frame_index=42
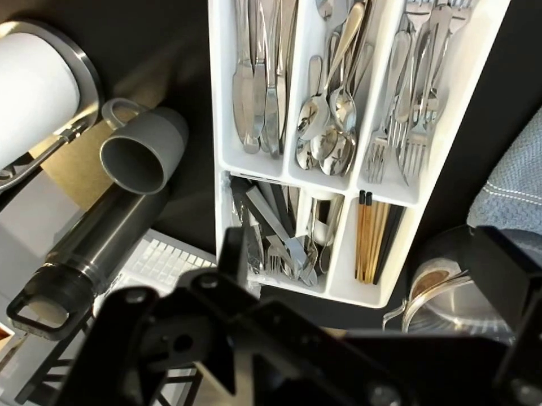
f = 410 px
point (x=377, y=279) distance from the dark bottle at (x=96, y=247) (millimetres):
426
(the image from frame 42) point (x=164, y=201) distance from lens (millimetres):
671
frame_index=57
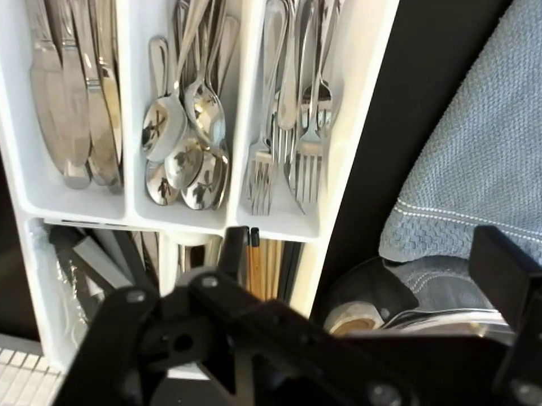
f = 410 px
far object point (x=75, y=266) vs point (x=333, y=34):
point (x=75, y=266)
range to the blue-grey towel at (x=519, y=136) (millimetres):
382
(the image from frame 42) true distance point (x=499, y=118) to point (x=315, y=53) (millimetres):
231
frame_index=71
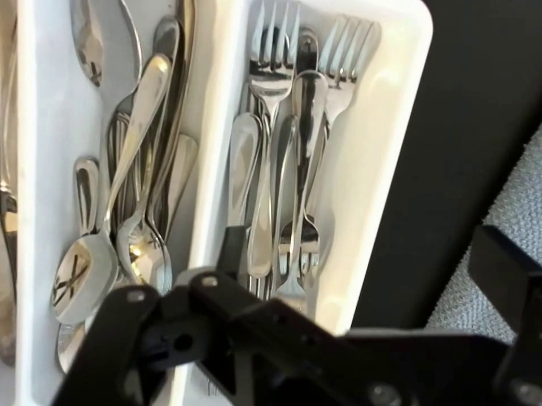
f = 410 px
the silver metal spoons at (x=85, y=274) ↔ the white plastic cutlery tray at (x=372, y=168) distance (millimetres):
180
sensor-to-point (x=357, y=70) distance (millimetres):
245
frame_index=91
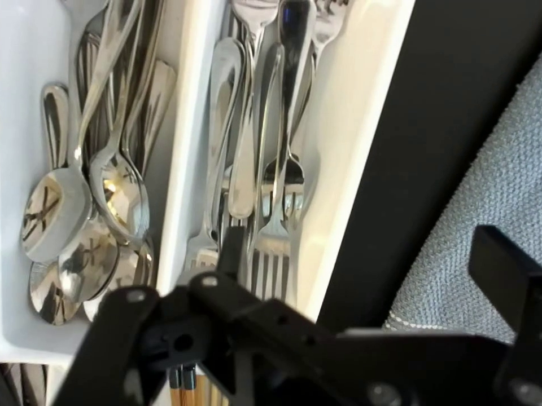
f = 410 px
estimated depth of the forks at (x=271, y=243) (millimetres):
275
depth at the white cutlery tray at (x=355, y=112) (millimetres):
226
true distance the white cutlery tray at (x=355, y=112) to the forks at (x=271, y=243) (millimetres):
102
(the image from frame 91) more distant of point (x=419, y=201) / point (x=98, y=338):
point (x=419, y=201)
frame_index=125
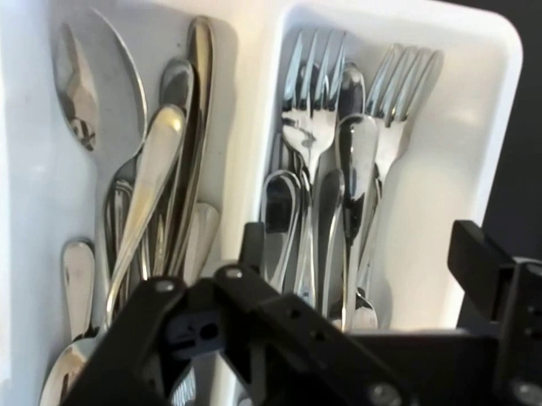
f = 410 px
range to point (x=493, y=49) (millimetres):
162
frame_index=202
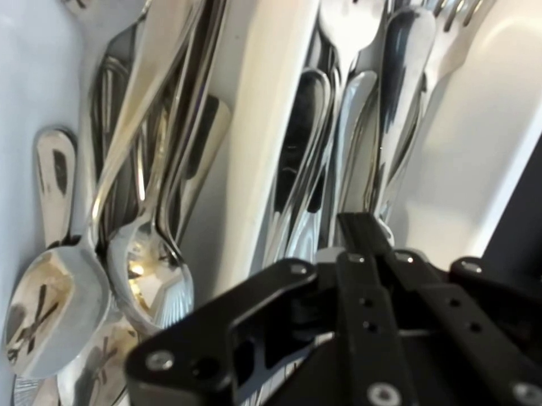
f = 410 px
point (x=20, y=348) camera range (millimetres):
171
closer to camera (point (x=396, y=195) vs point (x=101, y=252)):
point (x=101, y=252)
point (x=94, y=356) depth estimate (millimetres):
182
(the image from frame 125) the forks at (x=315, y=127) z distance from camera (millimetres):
195
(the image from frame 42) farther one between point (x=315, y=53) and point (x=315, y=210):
point (x=315, y=210)
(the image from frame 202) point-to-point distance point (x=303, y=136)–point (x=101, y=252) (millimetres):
97
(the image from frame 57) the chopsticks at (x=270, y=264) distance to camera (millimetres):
441
